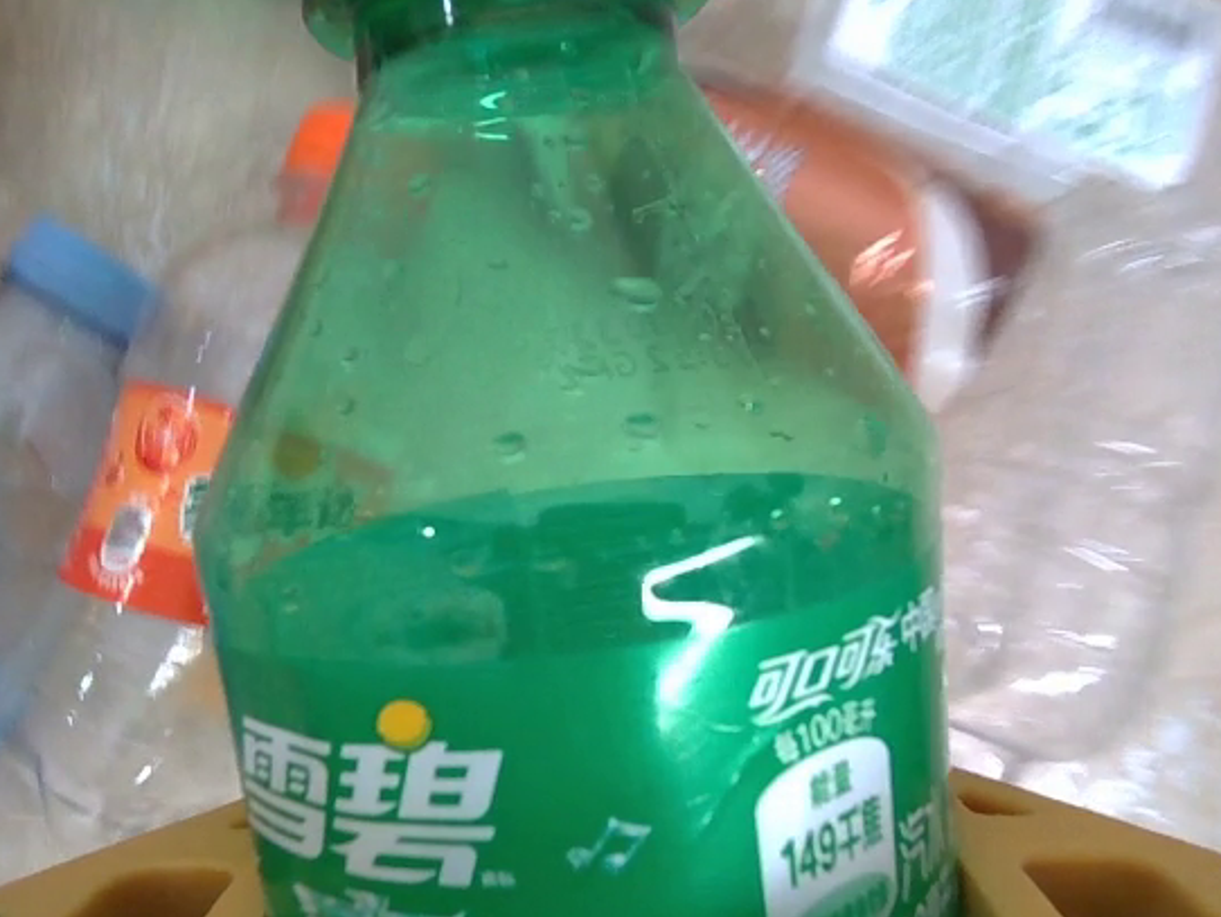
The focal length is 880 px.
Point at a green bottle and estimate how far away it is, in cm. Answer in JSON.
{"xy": [571, 521], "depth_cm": 5.5}
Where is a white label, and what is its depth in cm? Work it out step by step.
Position in the image: (1082, 59)
Opposite edges: (839, 15), (1215, 89)
Span in pixels = √((1215 − 839)² + (89 − 15)²) = 383 px
True span ≈ 9.7 cm
Distance = focal length × true span / span in pixels = 880 × 9.7 / 383 = 22.3 cm
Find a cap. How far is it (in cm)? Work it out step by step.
Position in the image: (70, 273)
Opposite edges: (63, 312), (102, 248)
Span in pixels = √((102 − 63)² + (312 − 248)²) = 75 px
True span ≈ 1.6 cm
Distance = focal length × true span / span in pixels = 880 × 1.6 / 75 = 18.8 cm
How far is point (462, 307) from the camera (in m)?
0.062
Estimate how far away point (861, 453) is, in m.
0.063
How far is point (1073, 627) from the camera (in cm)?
24.3
